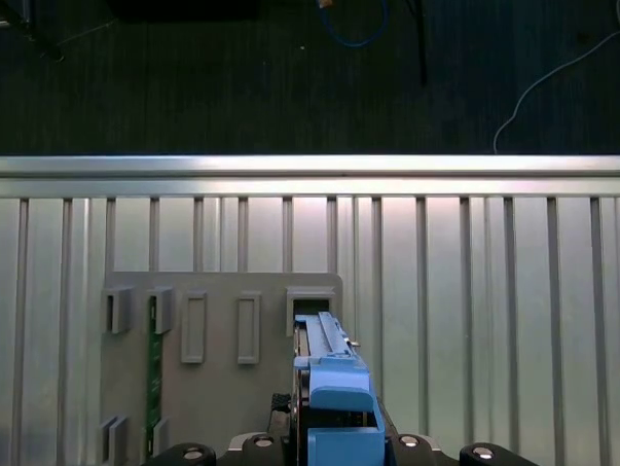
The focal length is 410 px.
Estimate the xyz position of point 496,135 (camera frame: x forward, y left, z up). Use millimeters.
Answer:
(1214, -554, 291)

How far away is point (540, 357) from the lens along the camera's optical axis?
1.176 ft

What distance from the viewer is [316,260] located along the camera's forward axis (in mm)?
359

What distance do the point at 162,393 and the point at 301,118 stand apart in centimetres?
99.0

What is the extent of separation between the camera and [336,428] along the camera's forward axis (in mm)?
115

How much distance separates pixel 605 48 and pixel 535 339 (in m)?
1.302

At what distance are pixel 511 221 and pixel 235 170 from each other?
0.252 meters

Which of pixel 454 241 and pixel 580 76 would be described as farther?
pixel 580 76

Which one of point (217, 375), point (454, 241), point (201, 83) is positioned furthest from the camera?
point (201, 83)

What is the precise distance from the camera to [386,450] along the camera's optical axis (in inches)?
4.44

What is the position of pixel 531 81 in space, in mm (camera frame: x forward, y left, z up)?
(1228, -666, 456)

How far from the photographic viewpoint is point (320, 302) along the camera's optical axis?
328mm

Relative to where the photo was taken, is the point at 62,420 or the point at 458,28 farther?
the point at 458,28

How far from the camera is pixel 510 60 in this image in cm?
123.0

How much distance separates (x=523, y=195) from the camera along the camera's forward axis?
36.7 cm

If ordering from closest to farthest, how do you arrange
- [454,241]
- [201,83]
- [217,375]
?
[217,375], [454,241], [201,83]

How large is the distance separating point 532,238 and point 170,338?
1.083 ft

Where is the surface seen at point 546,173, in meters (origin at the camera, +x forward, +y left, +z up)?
(0.368, -0.214, 0.054)

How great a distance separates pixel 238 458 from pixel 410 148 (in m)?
1.188

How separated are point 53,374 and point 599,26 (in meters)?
1.614

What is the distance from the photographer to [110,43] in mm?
1216

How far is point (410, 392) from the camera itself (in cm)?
35.5
